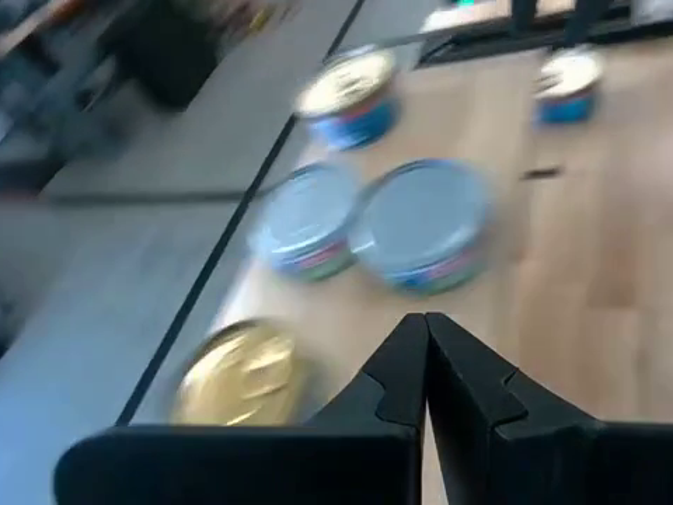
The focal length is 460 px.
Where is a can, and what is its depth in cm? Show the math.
Pixel: (348, 104)
Edges: (297, 114), (394, 92)
Apparent size = √((394 - 297)² + (114 - 92)²) = 99 px
Physical size ≈ 8.3 cm
Distance from the camera = focal length · physical size / apparent size = 460 · 8.3 / 99 = 38.6 cm
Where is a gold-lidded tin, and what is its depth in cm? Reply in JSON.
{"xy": [241, 380], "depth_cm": 25.1}
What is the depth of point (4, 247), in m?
2.957
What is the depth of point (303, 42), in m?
3.124
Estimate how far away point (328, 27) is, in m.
3.120
